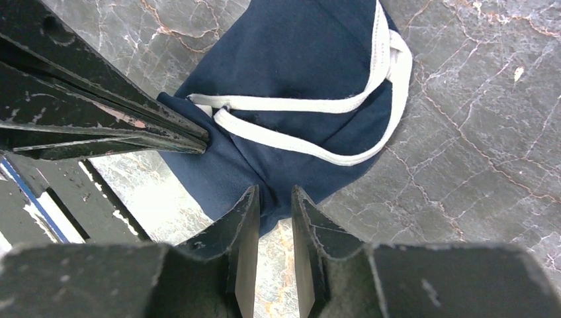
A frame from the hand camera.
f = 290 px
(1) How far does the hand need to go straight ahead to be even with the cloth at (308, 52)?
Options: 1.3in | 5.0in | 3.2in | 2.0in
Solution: 2.0in
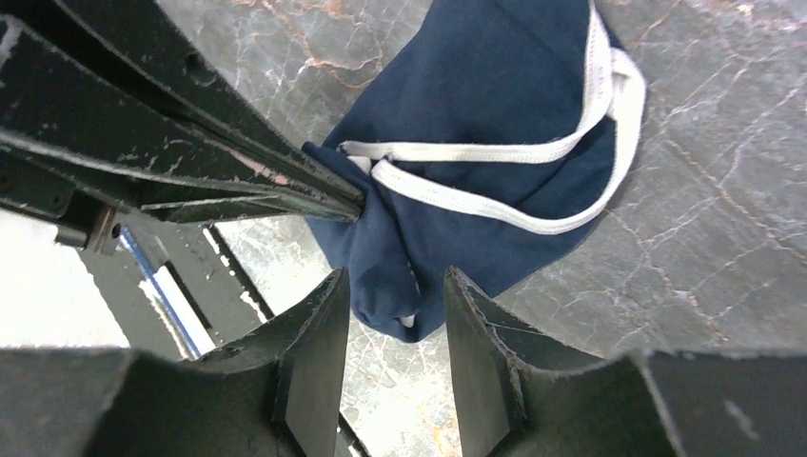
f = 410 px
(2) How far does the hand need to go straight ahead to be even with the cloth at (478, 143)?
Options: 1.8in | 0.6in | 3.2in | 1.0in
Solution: 1.8in
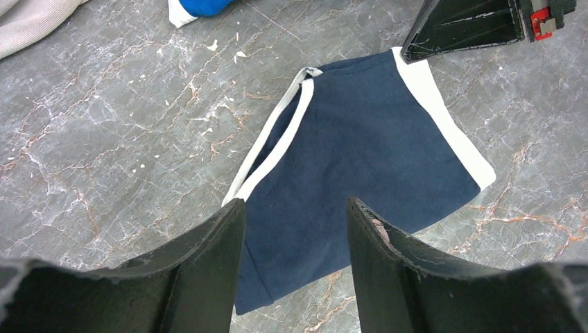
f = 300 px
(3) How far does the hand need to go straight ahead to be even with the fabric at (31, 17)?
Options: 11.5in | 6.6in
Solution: 6.6in
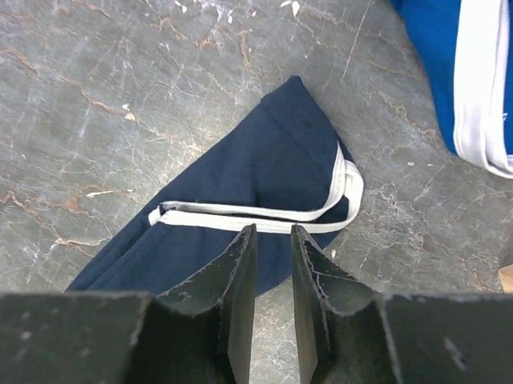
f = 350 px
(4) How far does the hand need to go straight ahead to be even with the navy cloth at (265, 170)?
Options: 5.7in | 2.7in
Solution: 2.7in
